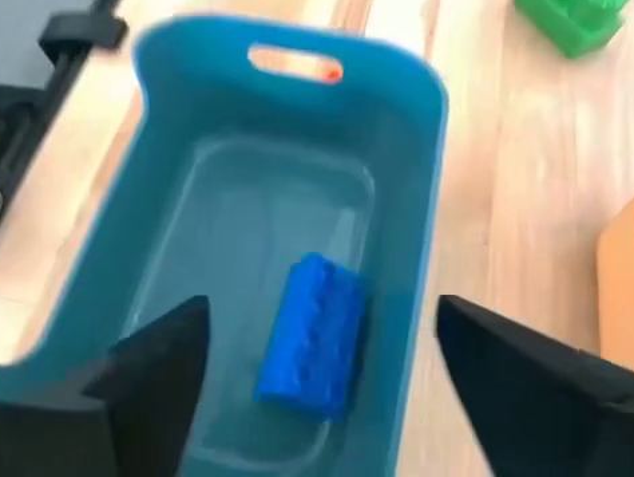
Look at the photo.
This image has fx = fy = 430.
Counting the green block seen at <578, 19> and the small blue studded plastic brick seen at <308, 365>, how many lie further right in the image than the small blue studded plastic brick seen at <308, 365>: none or one? Answer in JSON.
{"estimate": "one"}

Does a tool sliding straight from the green block seen at <578, 19> to the small blue studded plastic brick seen at <308, 365> move toward the image's left edge? Answer in JSON.
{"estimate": "yes"}

